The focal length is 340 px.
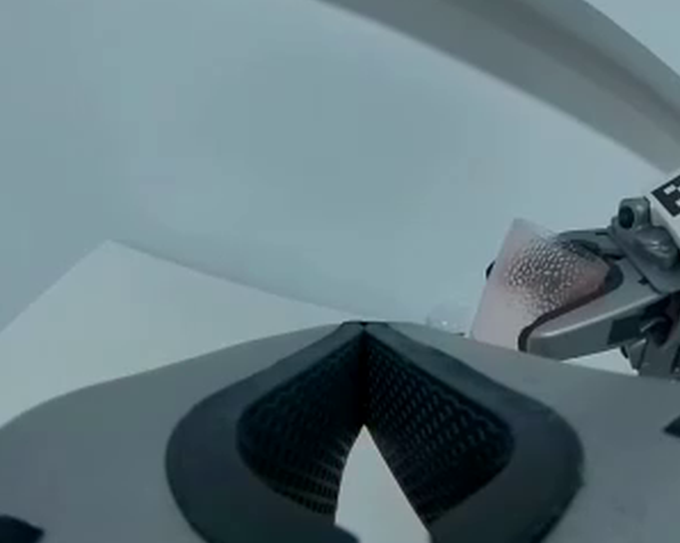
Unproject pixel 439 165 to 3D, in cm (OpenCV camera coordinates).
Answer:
(20.2, -20.7, 65.4)

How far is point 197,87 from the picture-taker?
553 mm

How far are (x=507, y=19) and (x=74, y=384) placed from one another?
0.932m

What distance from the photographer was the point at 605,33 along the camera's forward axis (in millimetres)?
446

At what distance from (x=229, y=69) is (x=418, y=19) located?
376mm

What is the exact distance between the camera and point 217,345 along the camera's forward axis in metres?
0.544

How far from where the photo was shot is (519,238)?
0.245 meters

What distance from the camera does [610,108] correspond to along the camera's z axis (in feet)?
2.028

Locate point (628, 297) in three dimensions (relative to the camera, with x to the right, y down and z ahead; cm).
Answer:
(17.9, 2.9, 18.5)

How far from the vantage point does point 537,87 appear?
0.587 metres

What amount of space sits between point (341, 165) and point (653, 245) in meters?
0.538

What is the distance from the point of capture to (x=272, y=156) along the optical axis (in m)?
0.624

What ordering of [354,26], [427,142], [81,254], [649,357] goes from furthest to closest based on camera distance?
[81,254] → [427,142] → [354,26] → [649,357]

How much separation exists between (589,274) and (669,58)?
670 mm

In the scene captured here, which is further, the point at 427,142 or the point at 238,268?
the point at 238,268

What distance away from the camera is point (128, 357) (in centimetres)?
45.6

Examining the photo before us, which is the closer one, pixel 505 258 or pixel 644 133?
pixel 505 258

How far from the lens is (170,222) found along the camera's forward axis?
0.677 meters

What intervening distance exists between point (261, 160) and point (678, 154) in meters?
1.125

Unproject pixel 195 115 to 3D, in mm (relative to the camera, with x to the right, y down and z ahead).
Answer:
(-280, -279, 577)

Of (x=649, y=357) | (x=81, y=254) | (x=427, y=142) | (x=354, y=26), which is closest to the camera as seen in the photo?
(x=649, y=357)

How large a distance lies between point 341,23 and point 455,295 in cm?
64.4

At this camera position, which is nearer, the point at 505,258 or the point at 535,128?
the point at 505,258
